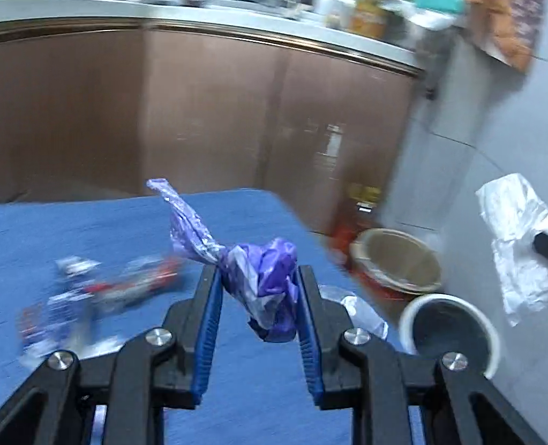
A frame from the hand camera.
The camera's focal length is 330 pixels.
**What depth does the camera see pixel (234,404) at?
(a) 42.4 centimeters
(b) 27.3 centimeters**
(b) 27.3 centimeters

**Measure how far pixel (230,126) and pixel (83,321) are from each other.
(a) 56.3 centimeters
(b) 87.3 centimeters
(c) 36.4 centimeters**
(b) 87.3 centimeters

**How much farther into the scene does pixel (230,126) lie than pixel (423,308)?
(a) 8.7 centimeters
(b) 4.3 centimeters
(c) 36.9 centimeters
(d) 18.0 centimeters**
(c) 36.9 centimeters

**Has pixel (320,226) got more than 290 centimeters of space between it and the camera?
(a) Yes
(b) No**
(b) No

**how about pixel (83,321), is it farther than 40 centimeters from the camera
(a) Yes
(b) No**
(b) No

